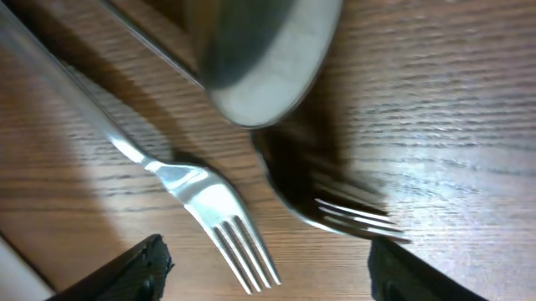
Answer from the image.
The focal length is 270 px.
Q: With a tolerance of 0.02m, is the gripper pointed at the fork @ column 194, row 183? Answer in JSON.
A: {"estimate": false}
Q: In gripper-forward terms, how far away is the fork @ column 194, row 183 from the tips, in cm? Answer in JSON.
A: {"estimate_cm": 2.6}
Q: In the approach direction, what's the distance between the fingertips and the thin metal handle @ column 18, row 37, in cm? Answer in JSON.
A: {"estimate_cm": 2.6}
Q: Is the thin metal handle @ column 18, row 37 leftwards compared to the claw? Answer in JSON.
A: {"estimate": true}
